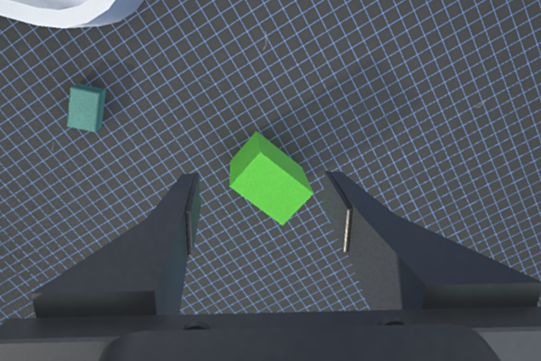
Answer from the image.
Report the horizontal and vertical correction that brings the gripper in line with the block @ (x=86, y=107). Answer in a sentence. Lining up the fingers on the block @ (x=86, y=107) means moving them 101 mm to the left and 10 mm up.
Exercise: find the lateral displacement from the fingertips to the block @ (x=269, y=178). Answer in a sentence. Centering the tool tip on the block @ (x=269, y=178) calls for a sideways translation of 10 mm to the right.
how far left or right do the fingers have to go to be in line with the surface at (x=34, y=181)
Answer in a sentence. The left/right gap between the gripper fingers and the surface at (x=34, y=181) measures 149 mm to the left.
How much space is there between your fingertips and the surface at (x=161, y=149)? Answer in a sentence. The separation between the fingertips and the surface at (x=161, y=149) measures 135 mm.
Current distance from fingertips to the surface at (x=297, y=217)? Answer in a sentence. The straight-line distance between the gripper tips and the surface at (x=297, y=217) is 145 mm.
How much does the wrist need to advance for the fingertips to be even with the block @ (x=269, y=178)? Answer in a sentence. The forward distance from the fingertips along the approach axis to the block @ (x=269, y=178) is 75 mm.
